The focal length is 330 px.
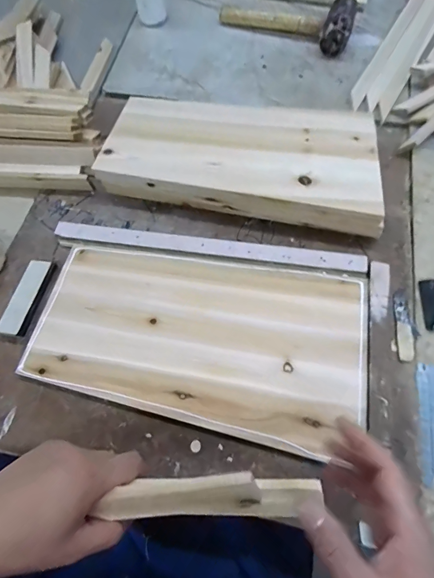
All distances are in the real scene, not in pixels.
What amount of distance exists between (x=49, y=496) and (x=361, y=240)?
1.565 feet

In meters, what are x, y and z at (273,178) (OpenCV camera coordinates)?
(0.082, -0.160, 0.474)

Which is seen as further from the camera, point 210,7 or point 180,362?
point 210,7

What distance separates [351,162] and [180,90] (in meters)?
0.365

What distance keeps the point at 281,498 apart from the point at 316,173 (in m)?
0.419

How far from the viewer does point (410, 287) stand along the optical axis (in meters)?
0.458

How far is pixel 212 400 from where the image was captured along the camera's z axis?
1.297 feet

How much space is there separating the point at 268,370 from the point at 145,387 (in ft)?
0.505

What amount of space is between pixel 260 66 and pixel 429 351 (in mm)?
605

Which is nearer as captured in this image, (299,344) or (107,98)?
(299,344)

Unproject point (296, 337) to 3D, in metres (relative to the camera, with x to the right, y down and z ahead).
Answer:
(0.102, 0.063, 0.422)

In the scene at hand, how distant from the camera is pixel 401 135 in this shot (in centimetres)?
59.6

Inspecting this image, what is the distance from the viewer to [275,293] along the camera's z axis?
0.447 meters

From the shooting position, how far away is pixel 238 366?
0.410 meters

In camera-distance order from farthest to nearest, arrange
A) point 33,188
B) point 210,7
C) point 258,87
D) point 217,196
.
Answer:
point 210,7
point 258,87
point 33,188
point 217,196

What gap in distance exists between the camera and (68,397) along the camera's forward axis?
0.406 meters

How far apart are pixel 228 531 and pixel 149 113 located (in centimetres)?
63.4

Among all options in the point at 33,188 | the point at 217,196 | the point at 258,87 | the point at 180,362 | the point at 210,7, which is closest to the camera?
the point at 180,362

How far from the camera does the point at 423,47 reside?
656mm

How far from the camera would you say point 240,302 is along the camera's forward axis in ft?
1.449

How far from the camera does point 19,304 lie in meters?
0.446

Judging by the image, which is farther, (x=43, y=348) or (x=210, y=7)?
(x=210, y=7)

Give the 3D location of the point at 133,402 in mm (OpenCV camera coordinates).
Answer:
(-102, 139, 397)
